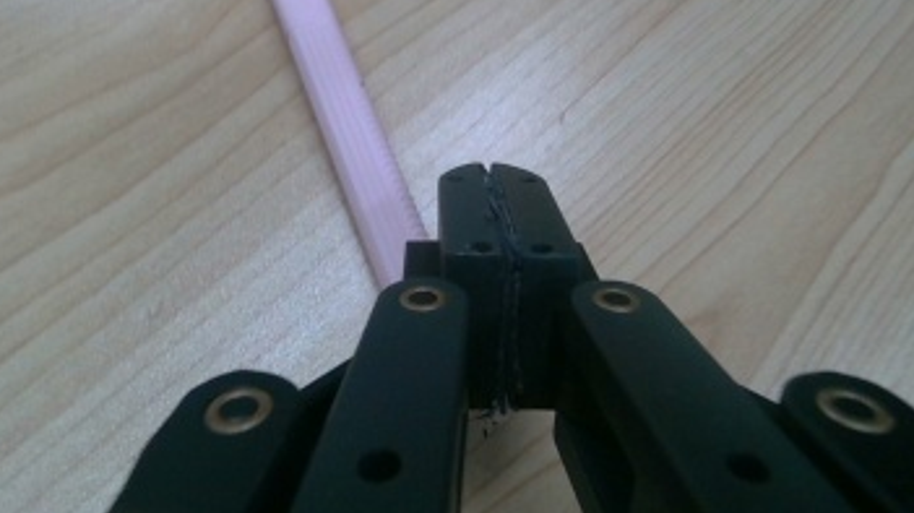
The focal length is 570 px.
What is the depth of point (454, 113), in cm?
13.2
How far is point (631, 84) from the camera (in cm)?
14.1
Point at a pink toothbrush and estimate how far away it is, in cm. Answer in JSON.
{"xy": [384, 209], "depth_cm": 11.7}
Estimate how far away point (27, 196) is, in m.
0.11
